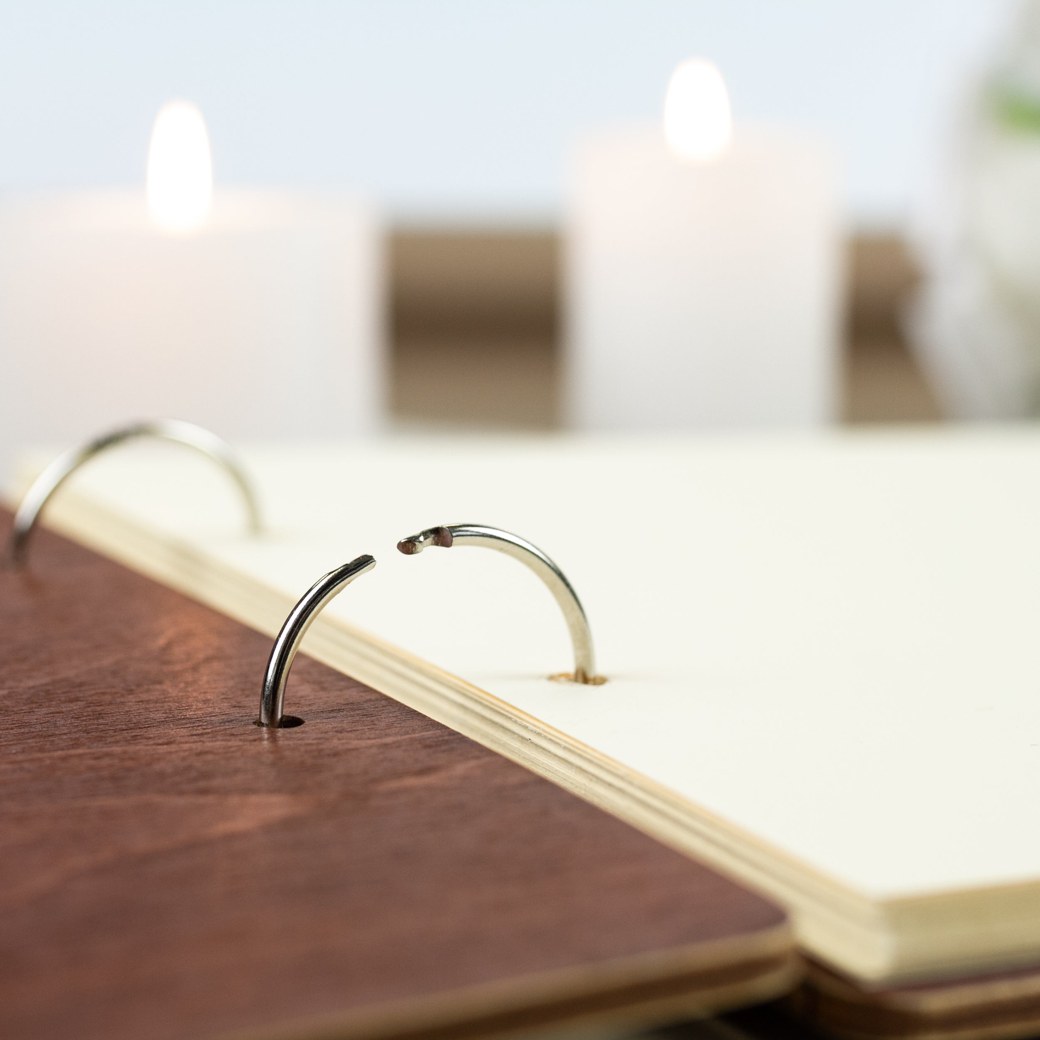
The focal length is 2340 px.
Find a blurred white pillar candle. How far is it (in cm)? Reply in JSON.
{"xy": [702, 271], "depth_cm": 55.5}
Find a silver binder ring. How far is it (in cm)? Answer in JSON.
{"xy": [109, 442], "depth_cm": 34.2}
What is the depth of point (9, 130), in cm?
73.9
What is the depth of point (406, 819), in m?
0.268
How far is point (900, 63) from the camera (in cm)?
80.5
